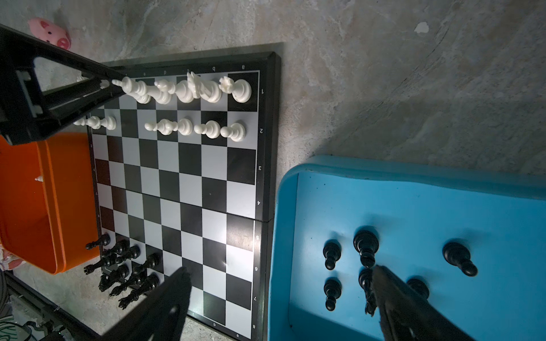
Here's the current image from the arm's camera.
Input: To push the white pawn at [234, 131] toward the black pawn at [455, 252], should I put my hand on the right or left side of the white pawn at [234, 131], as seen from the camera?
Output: left
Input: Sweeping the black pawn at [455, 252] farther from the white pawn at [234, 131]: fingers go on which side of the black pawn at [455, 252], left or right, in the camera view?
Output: left
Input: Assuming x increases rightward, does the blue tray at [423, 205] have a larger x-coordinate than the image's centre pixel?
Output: yes
